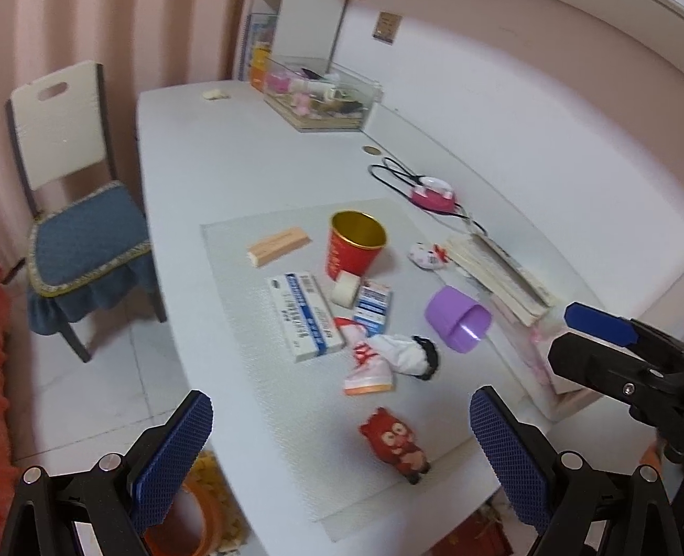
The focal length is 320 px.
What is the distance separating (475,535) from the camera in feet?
1.93

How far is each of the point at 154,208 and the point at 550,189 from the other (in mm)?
670

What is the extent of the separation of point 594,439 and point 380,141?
0.85 meters

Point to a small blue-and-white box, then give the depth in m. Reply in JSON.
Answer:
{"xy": [373, 307], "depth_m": 0.382}

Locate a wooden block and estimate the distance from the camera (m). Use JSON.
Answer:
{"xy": [279, 246], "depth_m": 0.428}

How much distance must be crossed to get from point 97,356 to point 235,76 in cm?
116.3

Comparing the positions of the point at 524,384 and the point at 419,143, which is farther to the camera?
the point at 419,143

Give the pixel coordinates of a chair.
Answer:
(75, 199)

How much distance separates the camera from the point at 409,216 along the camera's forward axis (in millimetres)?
594

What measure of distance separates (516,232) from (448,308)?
0.941ft

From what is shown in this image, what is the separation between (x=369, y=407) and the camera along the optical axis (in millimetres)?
321

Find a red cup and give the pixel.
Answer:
(357,244)

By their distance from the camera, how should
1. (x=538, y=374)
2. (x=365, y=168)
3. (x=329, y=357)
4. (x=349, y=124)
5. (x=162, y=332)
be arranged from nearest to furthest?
(x=329, y=357), (x=538, y=374), (x=365, y=168), (x=349, y=124), (x=162, y=332)

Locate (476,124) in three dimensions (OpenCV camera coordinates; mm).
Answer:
(271, -316, 563)

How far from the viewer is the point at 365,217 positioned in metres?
0.42

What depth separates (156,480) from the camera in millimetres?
63

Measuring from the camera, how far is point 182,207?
1.524 feet

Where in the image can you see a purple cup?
(458, 319)

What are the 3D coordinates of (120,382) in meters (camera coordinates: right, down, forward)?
(-0.757, 0.338, 0.867)

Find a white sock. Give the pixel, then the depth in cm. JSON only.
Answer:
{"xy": [368, 375], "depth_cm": 32.1}

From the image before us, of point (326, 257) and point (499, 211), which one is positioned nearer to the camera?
point (326, 257)

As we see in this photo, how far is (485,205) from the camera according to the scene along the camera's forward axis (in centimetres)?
58.9

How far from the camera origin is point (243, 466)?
0.25 m
